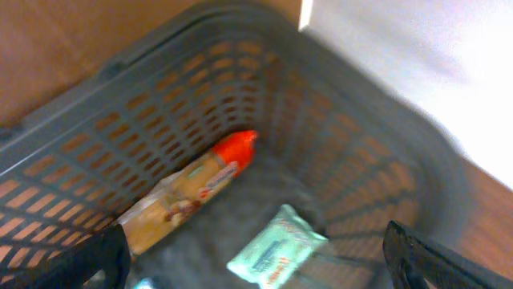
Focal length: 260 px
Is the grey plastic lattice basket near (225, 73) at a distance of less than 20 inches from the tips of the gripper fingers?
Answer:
yes
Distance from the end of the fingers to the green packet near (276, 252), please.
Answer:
11.8 inches
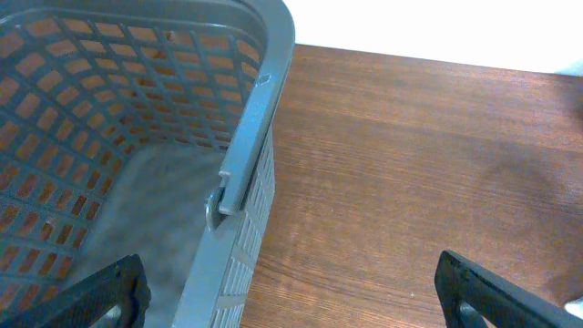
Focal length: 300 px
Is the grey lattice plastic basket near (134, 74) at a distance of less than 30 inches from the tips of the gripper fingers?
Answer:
yes
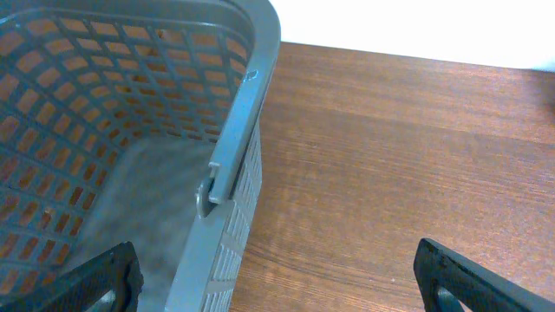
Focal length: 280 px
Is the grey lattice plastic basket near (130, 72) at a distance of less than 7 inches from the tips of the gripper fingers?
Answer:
no
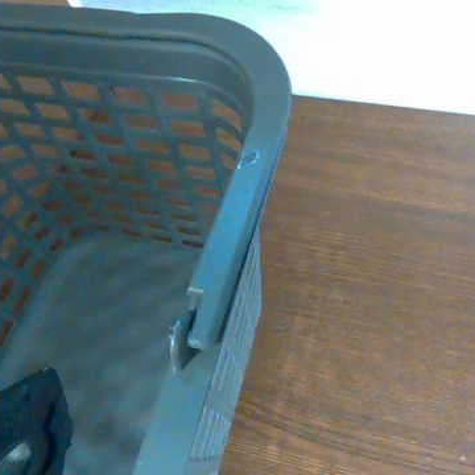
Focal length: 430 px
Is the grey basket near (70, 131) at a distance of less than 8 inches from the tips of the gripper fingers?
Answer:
no
